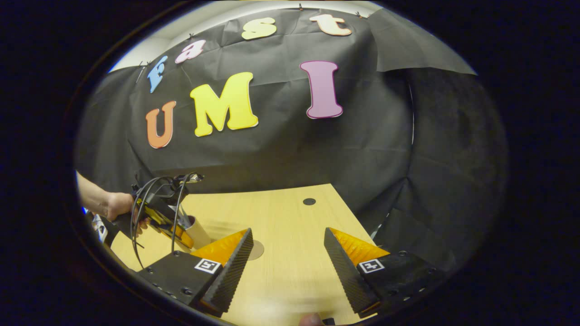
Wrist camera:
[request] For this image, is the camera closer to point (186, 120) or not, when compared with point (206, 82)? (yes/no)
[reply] no
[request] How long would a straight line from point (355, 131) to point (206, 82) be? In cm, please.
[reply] around 76.2 centimeters
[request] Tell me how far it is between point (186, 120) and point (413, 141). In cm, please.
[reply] around 123.5 centimeters
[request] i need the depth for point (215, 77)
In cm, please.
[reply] around 49.1 centimeters
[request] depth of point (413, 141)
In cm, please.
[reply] around 59.5 centimeters
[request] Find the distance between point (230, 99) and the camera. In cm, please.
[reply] around 55.4 centimeters
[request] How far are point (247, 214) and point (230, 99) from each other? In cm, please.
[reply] around 56.9 centimeters
